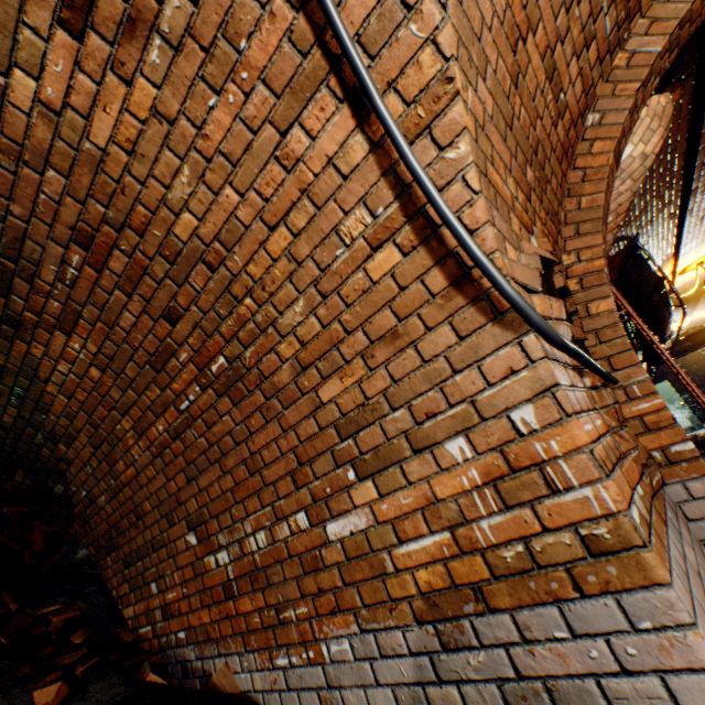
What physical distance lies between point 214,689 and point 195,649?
39 cm

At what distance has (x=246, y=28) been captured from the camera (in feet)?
3.95

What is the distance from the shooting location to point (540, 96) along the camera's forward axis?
5.71ft

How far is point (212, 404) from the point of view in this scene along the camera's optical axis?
2.06 metres

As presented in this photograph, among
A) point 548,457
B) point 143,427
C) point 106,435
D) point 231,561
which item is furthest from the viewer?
point 106,435

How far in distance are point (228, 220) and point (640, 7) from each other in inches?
109

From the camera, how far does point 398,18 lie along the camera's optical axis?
109cm

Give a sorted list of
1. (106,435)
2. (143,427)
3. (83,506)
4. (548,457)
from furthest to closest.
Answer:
1. (83,506)
2. (106,435)
3. (143,427)
4. (548,457)

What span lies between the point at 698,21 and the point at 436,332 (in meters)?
2.81

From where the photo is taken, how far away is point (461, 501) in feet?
4.14

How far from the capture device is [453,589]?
1266 millimetres

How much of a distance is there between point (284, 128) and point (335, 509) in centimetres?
160

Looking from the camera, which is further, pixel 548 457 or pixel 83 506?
pixel 83 506

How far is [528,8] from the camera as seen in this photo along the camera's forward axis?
57.8 inches

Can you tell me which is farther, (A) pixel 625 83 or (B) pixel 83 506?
(B) pixel 83 506

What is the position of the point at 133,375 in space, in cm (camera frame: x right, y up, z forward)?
(-140, -14, 226)

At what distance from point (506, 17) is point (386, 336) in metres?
1.31

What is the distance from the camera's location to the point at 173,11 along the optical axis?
1213 millimetres

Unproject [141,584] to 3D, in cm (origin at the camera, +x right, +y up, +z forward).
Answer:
(-171, -188, 286)

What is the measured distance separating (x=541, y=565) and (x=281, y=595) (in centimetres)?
134

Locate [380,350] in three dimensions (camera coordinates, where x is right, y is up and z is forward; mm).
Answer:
(115, 7, 1441)

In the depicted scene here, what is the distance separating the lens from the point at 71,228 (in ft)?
5.81
